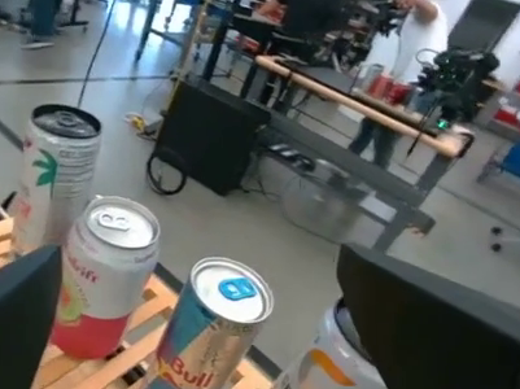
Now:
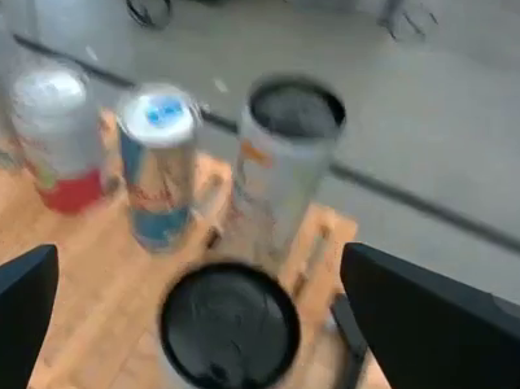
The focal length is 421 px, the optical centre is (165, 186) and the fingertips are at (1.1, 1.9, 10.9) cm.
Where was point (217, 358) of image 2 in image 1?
out of view
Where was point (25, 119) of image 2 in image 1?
[86, 242]
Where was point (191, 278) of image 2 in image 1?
out of view
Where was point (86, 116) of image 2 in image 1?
[146, 262]
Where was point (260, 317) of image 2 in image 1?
out of view
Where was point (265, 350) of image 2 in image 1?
out of view
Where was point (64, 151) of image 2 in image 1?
[109, 288]
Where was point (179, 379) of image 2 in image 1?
out of view
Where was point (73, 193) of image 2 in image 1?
[93, 335]
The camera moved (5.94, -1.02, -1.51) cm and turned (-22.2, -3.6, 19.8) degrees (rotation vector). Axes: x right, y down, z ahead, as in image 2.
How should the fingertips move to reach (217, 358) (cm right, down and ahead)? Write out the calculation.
Same point in image 1: out of view, so can't triangulate
Depth by eye ≈ 15.2 cm
Right of the camera = (x − centre x) × depth / focal length = (217 − 165) × 15.2 / 421 = 1.9 cm
Down from the camera = (y − centre y) × depth / focal length = (358 − 186) × 15.2 / 421 = 6.2 cm
Offset = (right, down, depth) − fingertips = (1.9, 6.2, 15.2) − (1.1, 1.9, 10.9) = (0.8, 4.3, 4.3) cm
Between the fingers? no
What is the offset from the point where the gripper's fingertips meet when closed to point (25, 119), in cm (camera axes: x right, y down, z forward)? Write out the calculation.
Same point in image 1: (86, 242)
Lens distortion: small
Without the rotation = (86, 242) rotated by (22.2, 3.6, -19.8) degrees = (107, 99)
Parallax in x = 107 − 25 = 82 px
Pixels from centre = 107 − 165 = -58 px
Depth = (focal length × move right − pixels from centre × move ahead) / parallax = (421 × 5.94 − (-58) × (-1.51)) / 82 = (2500.74 − 87.58) / 82 = 2413.16 / 82 = 29.4 cm
Right of the camera = (x − centre x) × depth / focal length = (25 − 165) × 29.4 / 421 = -9.8 cm
Down from the camera = (y − centre y) × depth / focal length = (119 − 186) × 29.4 / 421 = -4.7 cm
Offset = (right, down, depth) − fingertips = (-9.8, -4.7, 29.4) − (1.1, 1.9, 10.9) = (-10.9, -6.6, 18.5) cm
Between the fingers? no
